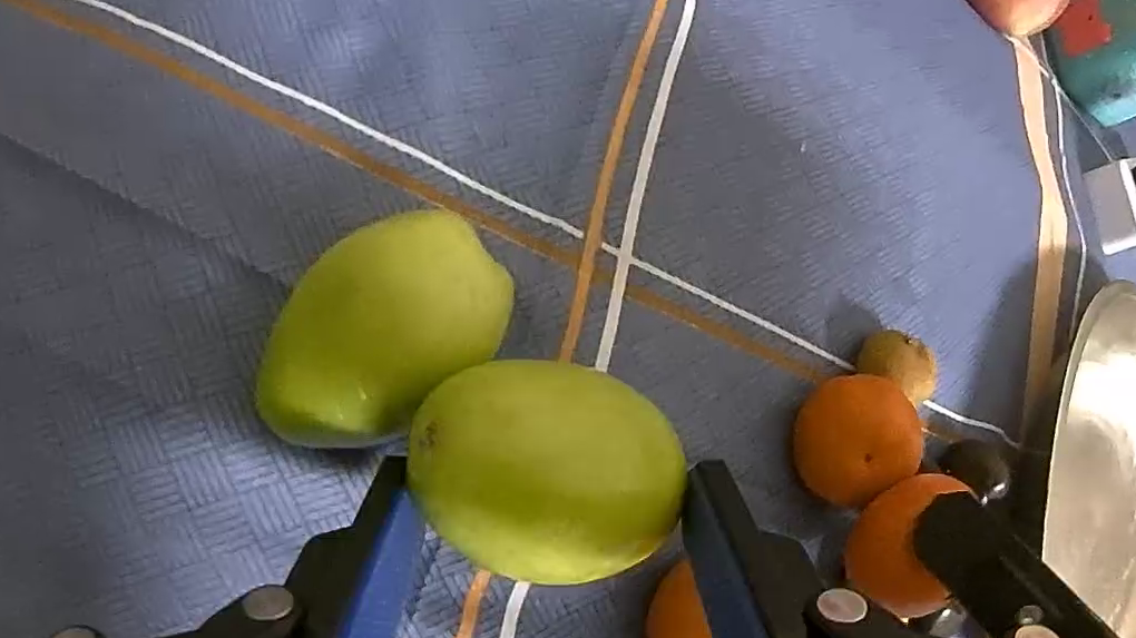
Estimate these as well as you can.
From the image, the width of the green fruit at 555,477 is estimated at 4.6 centimeters.
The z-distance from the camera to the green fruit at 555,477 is 10.1 centimeters.
